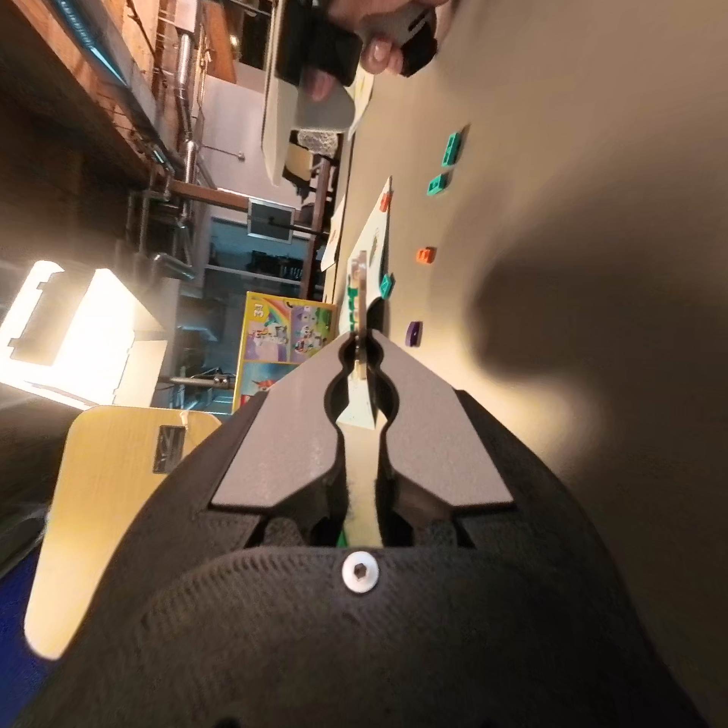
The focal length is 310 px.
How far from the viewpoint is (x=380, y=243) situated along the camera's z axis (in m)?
0.30

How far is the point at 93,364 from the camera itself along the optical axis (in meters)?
0.57

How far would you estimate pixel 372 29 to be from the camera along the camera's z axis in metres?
0.21

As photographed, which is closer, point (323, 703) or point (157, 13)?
point (323, 703)

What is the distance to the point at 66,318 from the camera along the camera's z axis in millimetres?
473

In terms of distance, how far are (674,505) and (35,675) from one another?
1783mm

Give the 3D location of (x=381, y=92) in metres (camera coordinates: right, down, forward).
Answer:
(0.023, -0.347, 0.390)

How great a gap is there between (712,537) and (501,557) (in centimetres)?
4.4

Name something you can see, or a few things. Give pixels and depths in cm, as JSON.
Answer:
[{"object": "white round plate", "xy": [360, 315], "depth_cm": 12.6}, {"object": "open instruction booklet", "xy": [374, 252], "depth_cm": 31.7}]

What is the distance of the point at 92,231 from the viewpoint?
3767 millimetres

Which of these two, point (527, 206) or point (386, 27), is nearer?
point (527, 206)

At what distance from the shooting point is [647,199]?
0.08m

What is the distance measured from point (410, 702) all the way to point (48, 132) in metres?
5.13

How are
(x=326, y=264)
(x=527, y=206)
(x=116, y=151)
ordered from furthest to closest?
(x=116, y=151) > (x=326, y=264) > (x=527, y=206)

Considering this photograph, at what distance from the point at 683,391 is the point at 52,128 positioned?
16.870 ft

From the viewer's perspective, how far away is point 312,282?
2510 millimetres

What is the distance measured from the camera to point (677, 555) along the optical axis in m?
0.07

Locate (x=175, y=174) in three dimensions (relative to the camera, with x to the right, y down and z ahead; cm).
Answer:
(-290.3, -292.0, 470.9)
